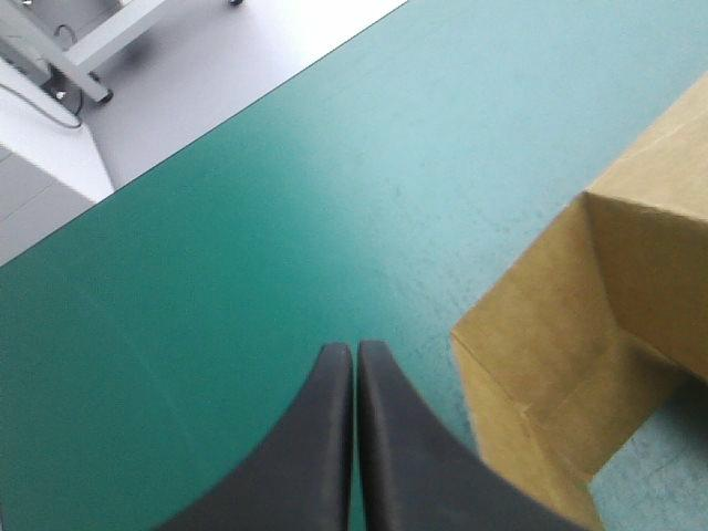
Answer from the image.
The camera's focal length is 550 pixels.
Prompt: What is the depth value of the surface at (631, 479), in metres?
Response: Looking through the camera, the surface at (631, 479) is about 0.363 m away.

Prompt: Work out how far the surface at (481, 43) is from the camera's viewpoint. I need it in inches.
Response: Along the camera's viewing axis, the surface at (481, 43) is 21.4 in out.

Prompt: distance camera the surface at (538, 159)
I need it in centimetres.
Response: The range from the camera to the surface at (538, 159) is 47.5 cm.

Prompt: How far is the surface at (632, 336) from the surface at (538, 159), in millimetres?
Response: The straight-line distance between the surface at (632, 336) and the surface at (538, 159) is 168 mm.

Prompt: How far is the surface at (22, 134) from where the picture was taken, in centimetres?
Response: In this image, the depth of the surface at (22, 134) is roughly 140.7 cm.

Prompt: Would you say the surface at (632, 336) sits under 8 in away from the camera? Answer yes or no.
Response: no

